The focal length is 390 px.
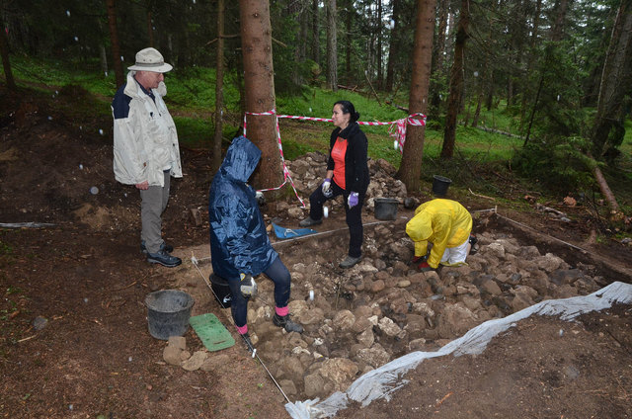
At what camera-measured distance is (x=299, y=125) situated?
13.4m

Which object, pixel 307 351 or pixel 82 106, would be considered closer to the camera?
pixel 307 351

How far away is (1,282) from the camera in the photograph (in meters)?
3.57

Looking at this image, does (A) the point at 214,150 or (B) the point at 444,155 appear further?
(B) the point at 444,155

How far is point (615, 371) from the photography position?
3.34 metres

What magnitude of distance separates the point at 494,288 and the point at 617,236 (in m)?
3.31

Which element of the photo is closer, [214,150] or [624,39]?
[214,150]

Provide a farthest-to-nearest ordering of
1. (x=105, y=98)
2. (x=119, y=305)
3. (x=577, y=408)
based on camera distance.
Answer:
(x=105, y=98)
(x=119, y=305)
(x=577, y=408)

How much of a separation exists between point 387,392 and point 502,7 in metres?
12.8

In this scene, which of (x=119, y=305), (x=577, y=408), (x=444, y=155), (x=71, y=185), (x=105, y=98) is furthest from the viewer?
(x=105, y=98)

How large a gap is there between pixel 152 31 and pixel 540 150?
933 cm

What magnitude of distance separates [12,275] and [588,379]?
5291 mm

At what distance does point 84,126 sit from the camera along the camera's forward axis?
7090 millimetres

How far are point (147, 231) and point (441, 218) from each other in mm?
3319

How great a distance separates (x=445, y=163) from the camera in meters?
9.61

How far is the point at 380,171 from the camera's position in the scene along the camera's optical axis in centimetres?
762

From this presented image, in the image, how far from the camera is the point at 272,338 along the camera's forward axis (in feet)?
11.8

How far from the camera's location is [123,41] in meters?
7.81

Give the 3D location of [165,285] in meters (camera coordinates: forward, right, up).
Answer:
(4.13, -1.61, -0.81)

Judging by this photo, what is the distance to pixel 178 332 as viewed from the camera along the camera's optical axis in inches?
131

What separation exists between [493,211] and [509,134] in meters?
13.3

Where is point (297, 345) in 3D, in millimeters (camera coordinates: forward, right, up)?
(3488, -165, -1229)

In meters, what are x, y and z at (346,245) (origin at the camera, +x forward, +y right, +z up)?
(5.42, 0.42, -0.51)
